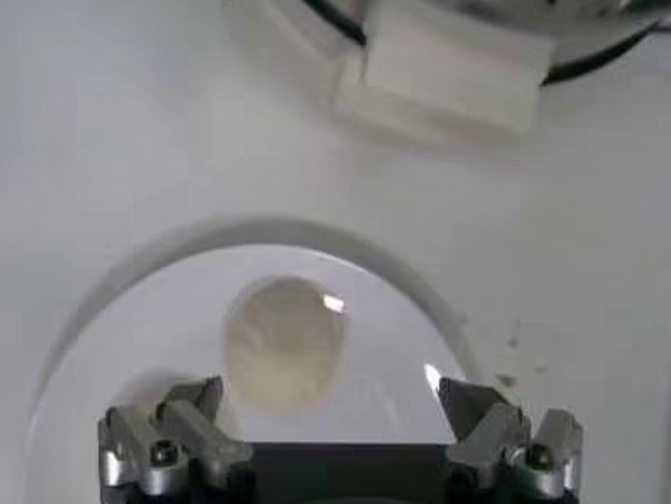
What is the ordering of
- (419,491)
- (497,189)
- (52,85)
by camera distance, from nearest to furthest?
(419,491) < (52,85) < (497,189)

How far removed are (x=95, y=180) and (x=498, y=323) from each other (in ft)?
1.018

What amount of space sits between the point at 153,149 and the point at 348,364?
8.05 inches

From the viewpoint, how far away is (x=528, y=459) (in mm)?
155

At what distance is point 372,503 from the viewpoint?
0.141 metres

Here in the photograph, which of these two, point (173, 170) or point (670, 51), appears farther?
point (670, 51)

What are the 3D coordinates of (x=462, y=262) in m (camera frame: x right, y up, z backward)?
(0.095, -0.008, -0.433)

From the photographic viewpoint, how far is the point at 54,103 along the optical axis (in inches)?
15.02

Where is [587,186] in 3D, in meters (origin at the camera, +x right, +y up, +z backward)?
(0.200, 0.052, -0.462)

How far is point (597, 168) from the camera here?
46.5 centimetres

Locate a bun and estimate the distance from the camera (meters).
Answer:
(284, 340), 0.393 meters

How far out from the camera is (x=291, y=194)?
41.0 centimetres

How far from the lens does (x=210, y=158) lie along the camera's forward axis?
40.0 cm

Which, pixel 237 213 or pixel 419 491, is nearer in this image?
pixel 419 491

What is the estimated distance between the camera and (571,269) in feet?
1.481

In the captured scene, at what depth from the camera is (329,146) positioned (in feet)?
1.376

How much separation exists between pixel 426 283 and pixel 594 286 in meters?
0.139

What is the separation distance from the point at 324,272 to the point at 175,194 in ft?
0.386
